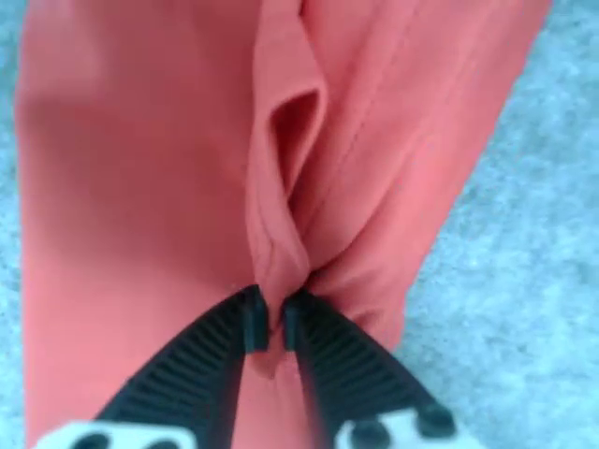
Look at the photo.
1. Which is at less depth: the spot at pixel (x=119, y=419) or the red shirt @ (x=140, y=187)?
spot at pixel (x=119, y=419)
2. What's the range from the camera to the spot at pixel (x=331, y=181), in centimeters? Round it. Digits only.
11
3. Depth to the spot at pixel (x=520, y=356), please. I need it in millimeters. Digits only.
137
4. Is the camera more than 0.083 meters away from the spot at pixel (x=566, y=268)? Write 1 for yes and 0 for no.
1
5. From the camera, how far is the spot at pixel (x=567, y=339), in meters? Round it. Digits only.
0.13
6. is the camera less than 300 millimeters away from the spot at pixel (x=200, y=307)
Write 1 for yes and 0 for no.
1
